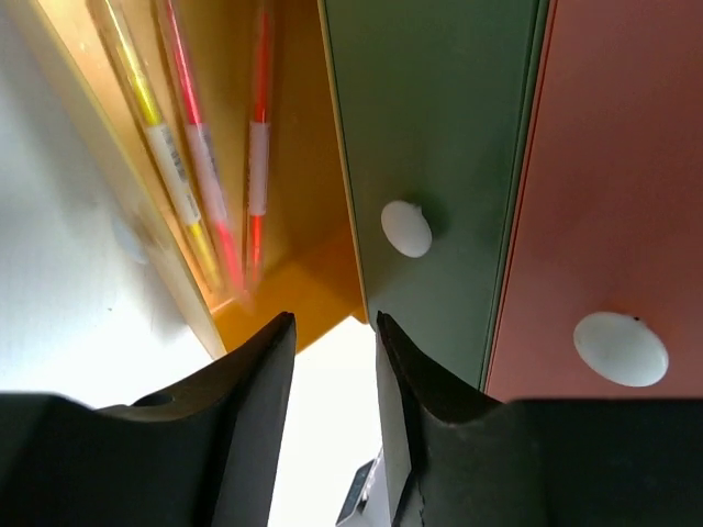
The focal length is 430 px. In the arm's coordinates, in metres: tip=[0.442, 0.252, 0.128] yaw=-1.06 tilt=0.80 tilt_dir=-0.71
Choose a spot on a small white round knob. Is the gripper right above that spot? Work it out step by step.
Small white round knob: pixel (613, 343)
Going straight down, the gripper lands at: (188, 209)
Offset right in the picture ≈ 0.027 m
Offset up in the picture ≈ 0.025 m (measured parallel to the ground, though from here the point appears below the landing spot)
Picture right, in the arm's axes = (cos(yaw), sin(yaw)) = (cos(-1.06), sin(-1.06)) = (0.489, -0.872)
Picture up, in the arm's axes = (-sin(yaw), cos(yaw)) = (0.872, 0.489)
Move = offset right · picture right + offset up · picture up = 0.027 · (0.489, -0.872) + 0.025 · (0.872, 0.489) = (0.035, -0.011) m
New position = tip + move = (0.442, 0.252) + (0.035, -0.011) = (0.477, 0.241) m
Distance to move = √(0.035² + (-0.011)²) = 0.037 m
Lined up (within 0.02 m)? 0.037 ≥ 0.02, so no
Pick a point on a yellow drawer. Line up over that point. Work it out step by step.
Yellow drawer: pixel (311, 277)
Going straight down, the gripper lands at: (188, 209)
Offset right in the picture ≈ 0.054 m
Offset up in the picture ≈ -0.057 m
Picture right, in the arm's axes = (cos(yaw), sin(yaw)) = (cos(-1.06), sin(-1.06)) = (0.489, -0.872)
Picture up, in the arm's axes = (-sin(yaw), cos(yaw)) = (0.872, 0.489)
Move = offset right · picture right + offset up · picture up = 0.054 · (0.489, -0.872) + (-0.057) · (0.872, 0.489) = (-0.023, -0.075) m
New position = tip + move = (0.442, 0.252) + (-0.023, -0.075) = (0.419, 0.177) m
Distance to move = √((-0.023)² + (-0.075)²) = 0.078 m
Lined up already (within 0.02 m)? 0.078 ≥ 0.02, so no
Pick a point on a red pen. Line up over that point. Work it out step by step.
Red pen: pixel (174, 41)
Going straight down, the gripper lands at: (188, 209)
Offset right in the picture ≈ 0.008 m (measured parallel to the ground, though from here the point appears left of the landing spot)
Offset up in the picture ≈ 0.074 m
Picture right, in the arm's axes = (cos(yaw), sin(yaw)) = (cos(-1.06), sin(-1.06)) = (0.489, -0.872)
Picture up, in the arm's axes = (-sin(yaw), cos(yaw)) = (0.872, 0.489)
Move = offset right · picture right + offset up · picture up = 0.008 · (0.489, -0.872) + 0.074 · (0.872, 0.489) = (0.068, 0.029) m
New position = tip + move = (0.442, 0.252) + (0.068, 0.029) = (0.510, 0.281) m
Distance to move = √(0.068² + 0.029²) = 0.074 m
Lined up already (within 0.02 m)? 0.074 ≥ 0.02, so no
